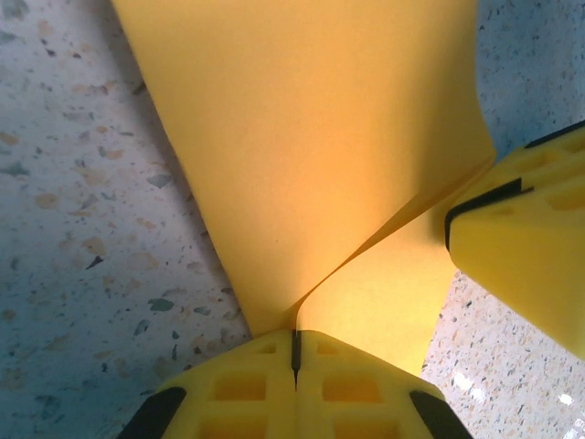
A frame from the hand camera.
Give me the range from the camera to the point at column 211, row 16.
~6.9 centimeters
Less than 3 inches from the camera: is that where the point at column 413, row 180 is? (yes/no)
no
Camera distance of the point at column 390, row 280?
~10.7 centimeters
